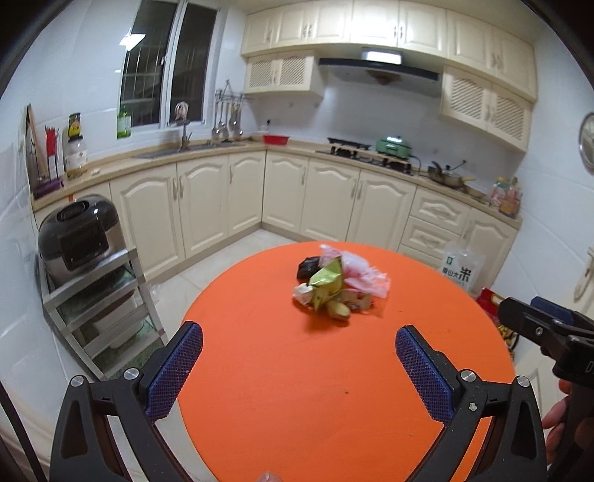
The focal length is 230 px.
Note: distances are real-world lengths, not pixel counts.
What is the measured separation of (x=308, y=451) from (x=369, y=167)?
5.561ft

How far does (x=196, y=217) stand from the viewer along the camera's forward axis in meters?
1.583

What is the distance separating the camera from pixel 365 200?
1.684m

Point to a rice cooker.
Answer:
(80, 237)

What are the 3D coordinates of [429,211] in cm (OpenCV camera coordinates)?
(90.3, -29.3, 145.9)

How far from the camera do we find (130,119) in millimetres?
1313

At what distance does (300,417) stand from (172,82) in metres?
2.405

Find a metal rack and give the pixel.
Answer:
[97, 297]

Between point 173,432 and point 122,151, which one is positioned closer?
point 173,432

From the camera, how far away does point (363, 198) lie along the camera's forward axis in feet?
5.523

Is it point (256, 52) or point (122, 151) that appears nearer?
point (122, 151)

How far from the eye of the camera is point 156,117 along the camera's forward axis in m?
1.506

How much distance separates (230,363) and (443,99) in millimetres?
2030

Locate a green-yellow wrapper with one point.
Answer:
(327, 284)

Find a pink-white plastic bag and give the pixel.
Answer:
(362, 273)

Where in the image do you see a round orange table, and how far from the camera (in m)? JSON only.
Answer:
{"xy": [297, 389], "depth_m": 0.247}

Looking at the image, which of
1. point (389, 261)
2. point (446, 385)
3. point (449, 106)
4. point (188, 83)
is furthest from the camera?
point (188, 83)

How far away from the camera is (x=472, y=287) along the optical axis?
138.7 centimetres

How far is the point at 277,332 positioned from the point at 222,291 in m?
0.124

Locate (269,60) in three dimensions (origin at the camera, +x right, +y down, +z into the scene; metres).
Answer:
(-0.302, -1.944, 1.768)

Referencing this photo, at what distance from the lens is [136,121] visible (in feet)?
4.487

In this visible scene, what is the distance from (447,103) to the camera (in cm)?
126.1
